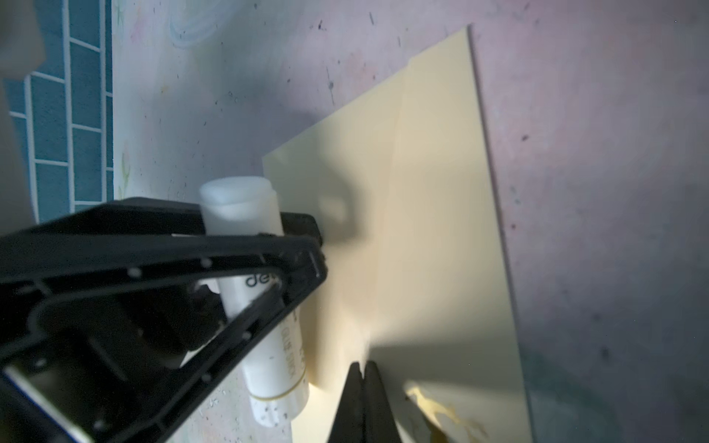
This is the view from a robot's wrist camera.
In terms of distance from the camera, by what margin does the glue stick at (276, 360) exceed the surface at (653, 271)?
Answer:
1.6 inches
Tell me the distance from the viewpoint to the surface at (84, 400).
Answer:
2.5 inches
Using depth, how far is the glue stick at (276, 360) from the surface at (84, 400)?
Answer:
1.9 inches
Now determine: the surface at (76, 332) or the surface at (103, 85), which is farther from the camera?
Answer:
the surface at (103, 85)
